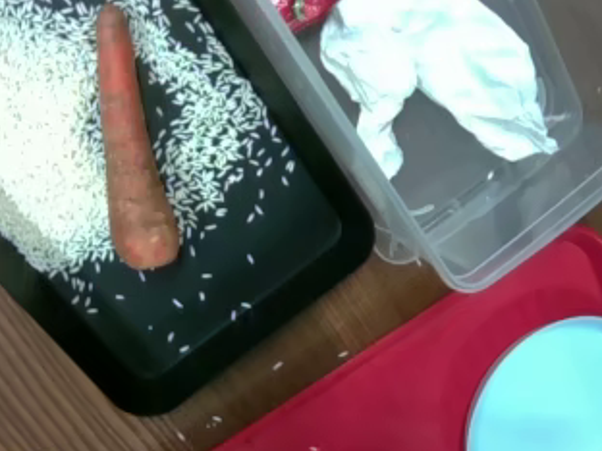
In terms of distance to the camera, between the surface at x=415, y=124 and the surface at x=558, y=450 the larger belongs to the surface at x=558, y=450.
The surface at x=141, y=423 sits 16 inches from the camera.
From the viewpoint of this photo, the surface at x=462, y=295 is 18 inches away.
